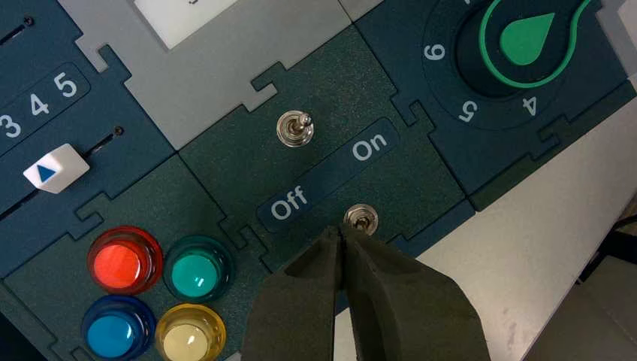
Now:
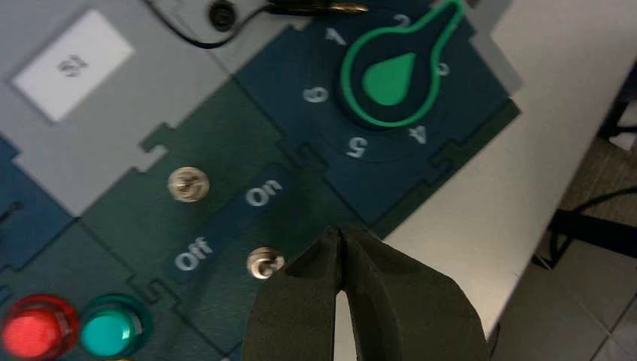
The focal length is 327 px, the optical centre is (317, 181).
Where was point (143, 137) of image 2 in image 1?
[256, 74]
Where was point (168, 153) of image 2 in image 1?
[278, 94]
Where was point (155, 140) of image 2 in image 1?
[267, 78]
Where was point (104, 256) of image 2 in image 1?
[199, 194]
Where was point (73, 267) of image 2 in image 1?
[165, 202]
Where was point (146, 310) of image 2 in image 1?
[233, 257]
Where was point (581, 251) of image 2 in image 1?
[616, 269]
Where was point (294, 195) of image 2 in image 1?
[398, 153]
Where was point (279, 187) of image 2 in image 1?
[385, 143]
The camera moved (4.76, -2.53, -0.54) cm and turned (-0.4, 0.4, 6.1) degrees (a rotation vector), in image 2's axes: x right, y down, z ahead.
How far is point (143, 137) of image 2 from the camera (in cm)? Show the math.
In image 1: (256, 74)
Lens distortion: small
Corrected for the turn = (256, 74) rotated by (0.4, -0.4, -6.1) degrees = (242, 79)
Disparity in x = 242 − 143 = 99 px
Pixels from centre = 242 − 317 = -75 px
Depth = (focal length × move right − pixels from centre × move ahead) ÷ disparity = (327 × 4.76 − (-75) × (-0.54)) ÷ 99 = (1556.52 − 40.5) ÷ 99 = 1516.02 ÷ 99 = 15.3 cm
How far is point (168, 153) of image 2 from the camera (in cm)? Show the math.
In image 1: (278, 94)
Lens distortion: small
Corrected for the turn = (278, 94) rotated by (0.4, -0.4, -6.1) degrees = (266, 96)
Disparity in x = 266 − 168 = 98 px
Pixels from centre = 266 − 317 = -51 px
Depth = (focal length × move right − pixels from centre × move ahead) ÷ disparity = (327 × 4.76 − (-51) × (-0.54)) ÷ 98 = (1556.52 − 27.54) ÷ 98 = 1528.98 ÷ 98 = 15.6 cm
